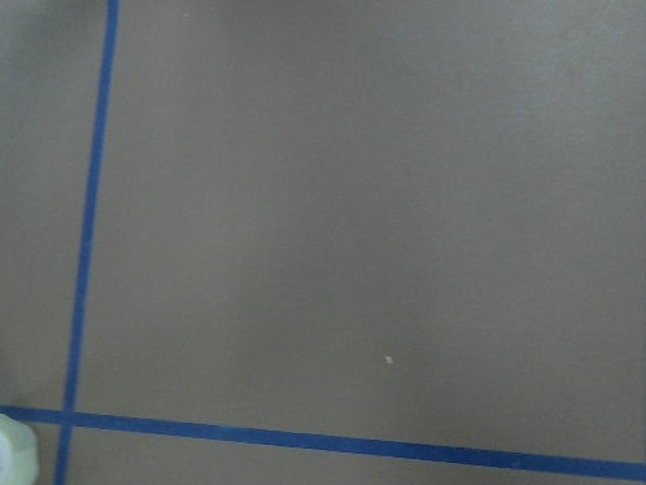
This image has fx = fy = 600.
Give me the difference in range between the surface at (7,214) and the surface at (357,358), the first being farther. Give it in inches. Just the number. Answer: 2.8
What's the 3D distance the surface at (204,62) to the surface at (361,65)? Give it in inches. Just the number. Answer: 4.8
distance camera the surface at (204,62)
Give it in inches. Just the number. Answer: 18.0
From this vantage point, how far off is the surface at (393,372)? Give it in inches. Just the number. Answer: 15.7
